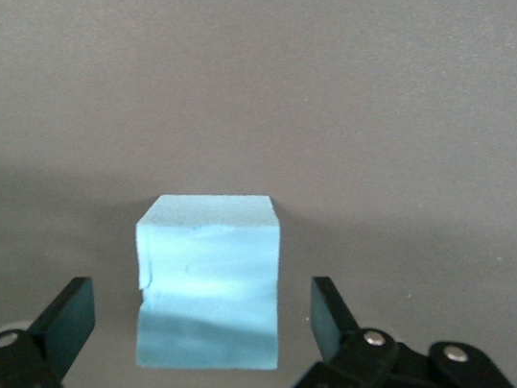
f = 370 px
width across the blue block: 5.4 centimetres
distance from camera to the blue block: 14.4 centimetres
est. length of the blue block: 7.7 centimetres
